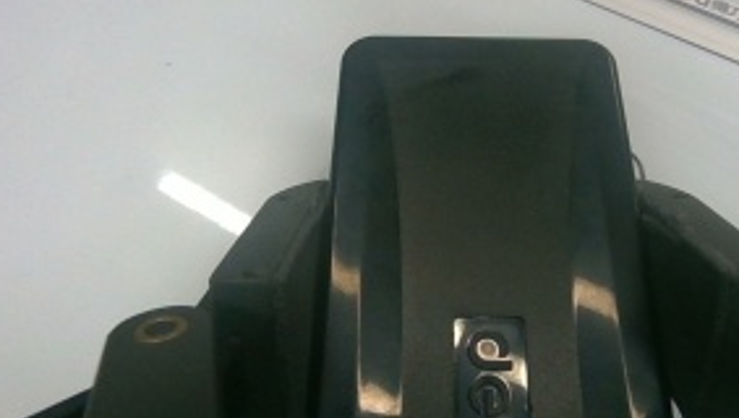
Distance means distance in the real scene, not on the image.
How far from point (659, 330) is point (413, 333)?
0.035 m

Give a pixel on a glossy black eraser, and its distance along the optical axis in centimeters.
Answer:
(476,178), 8.6 centimeters

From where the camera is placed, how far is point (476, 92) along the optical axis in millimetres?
94

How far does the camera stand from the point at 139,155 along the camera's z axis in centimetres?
13.4

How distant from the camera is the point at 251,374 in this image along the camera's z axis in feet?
0.235

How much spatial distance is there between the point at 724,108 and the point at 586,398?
0.095 m

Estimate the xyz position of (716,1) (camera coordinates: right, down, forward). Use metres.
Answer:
(0.088, -0.053, 0.137)

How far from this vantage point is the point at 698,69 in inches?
5.21

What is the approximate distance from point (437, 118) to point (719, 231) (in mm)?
45

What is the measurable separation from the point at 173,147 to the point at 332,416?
0.083 metres

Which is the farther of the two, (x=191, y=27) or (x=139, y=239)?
(x=191, y=27)

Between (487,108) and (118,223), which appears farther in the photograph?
(118,223)

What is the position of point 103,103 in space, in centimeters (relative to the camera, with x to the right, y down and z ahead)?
(-6.2, -2.5, 14.1)

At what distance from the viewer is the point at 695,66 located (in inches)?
5.22

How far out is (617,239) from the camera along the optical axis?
80 mm

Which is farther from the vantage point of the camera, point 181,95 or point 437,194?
point 181,95

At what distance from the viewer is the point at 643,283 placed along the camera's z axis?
78mm

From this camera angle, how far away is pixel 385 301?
78 millimetres

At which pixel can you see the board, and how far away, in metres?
(79, 74), 0.146 metres
